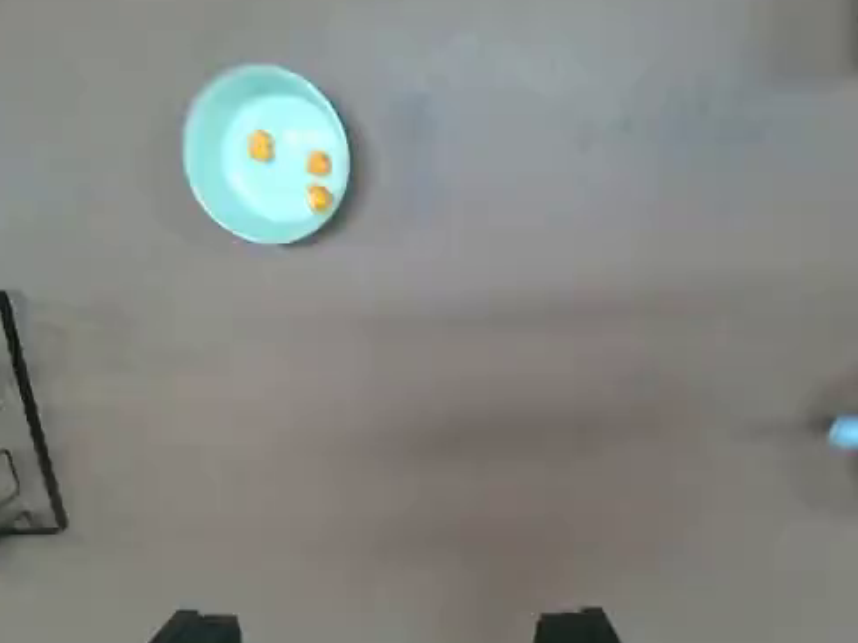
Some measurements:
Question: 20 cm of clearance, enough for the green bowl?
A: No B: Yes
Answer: B

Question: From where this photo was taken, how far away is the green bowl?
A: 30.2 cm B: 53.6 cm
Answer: B

